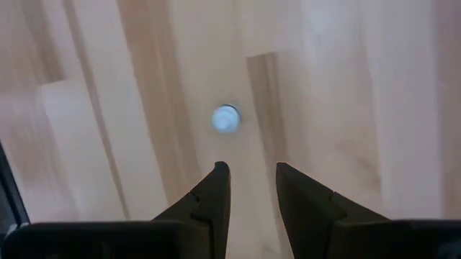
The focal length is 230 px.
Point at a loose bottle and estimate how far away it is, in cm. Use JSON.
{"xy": [226, 119], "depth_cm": 15.0}
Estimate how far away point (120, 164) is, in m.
0.21
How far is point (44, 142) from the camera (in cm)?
21.0
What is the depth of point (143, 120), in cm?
19.6
